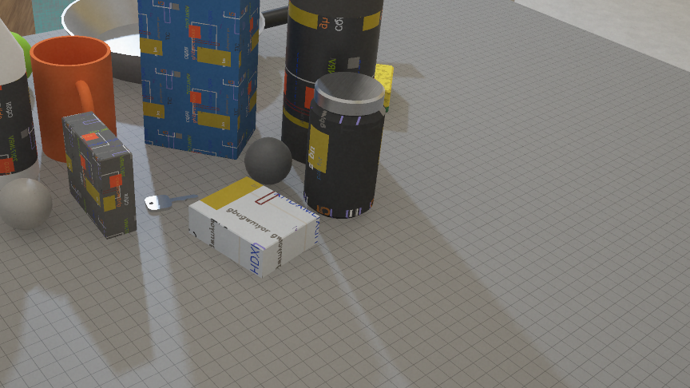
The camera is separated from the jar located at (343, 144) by 67 cm.
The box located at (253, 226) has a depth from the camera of 65 cm.
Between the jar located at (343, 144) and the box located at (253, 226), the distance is 10 cm.
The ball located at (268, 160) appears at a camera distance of 73 cm.
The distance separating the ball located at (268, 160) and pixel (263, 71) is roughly 27 cm.
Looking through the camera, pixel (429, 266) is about 67 cm away.
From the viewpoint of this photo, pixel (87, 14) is 99 cm away.
